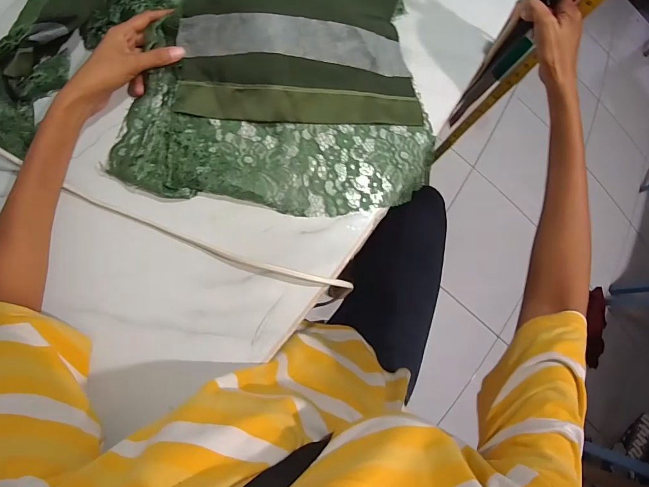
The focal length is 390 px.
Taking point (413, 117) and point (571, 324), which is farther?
point (413, 117)

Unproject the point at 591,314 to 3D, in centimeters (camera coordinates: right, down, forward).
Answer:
(97.1, 25.8, 115.3)

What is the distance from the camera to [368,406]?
1.297 ft

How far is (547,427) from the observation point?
0.235 m

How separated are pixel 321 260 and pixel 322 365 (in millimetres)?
131

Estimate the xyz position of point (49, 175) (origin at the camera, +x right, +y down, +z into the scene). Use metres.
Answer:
(-0.254, -0.062, 0.295)

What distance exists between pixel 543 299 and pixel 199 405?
33.0 cm

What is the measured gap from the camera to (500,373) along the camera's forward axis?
1.132ft

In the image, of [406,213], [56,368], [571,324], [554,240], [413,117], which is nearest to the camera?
[56,368]

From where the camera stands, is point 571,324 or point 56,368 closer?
point 56,368

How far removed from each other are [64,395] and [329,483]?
0.210m

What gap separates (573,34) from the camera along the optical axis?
300 millimetres

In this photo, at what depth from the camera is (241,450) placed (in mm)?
229

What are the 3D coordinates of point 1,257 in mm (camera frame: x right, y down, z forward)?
(-295, 17, 271)

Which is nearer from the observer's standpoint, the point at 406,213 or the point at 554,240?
the point at 554,240

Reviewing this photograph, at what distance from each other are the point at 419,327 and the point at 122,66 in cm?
55.8

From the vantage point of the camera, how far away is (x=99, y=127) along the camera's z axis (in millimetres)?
355

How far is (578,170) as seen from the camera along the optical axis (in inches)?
13.00

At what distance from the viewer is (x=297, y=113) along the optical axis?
0.381 meters

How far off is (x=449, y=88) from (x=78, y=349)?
19.14 inches

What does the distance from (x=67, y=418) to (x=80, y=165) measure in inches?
10.18

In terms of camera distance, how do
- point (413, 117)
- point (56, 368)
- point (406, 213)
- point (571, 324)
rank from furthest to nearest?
point (406, 213) → point (413, 117) → point (571, 324) → point (56, 368)

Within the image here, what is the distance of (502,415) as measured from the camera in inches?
11.15
